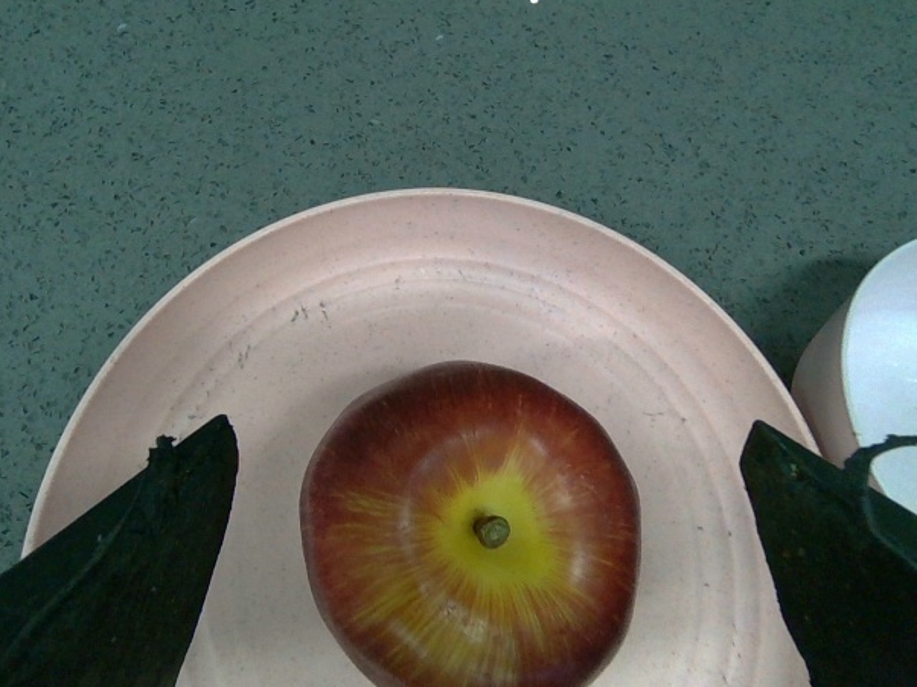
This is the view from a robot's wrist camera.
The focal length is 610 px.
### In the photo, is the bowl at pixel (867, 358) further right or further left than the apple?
right

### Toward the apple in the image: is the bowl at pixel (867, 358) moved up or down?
down

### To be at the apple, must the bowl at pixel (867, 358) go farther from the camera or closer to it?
closer

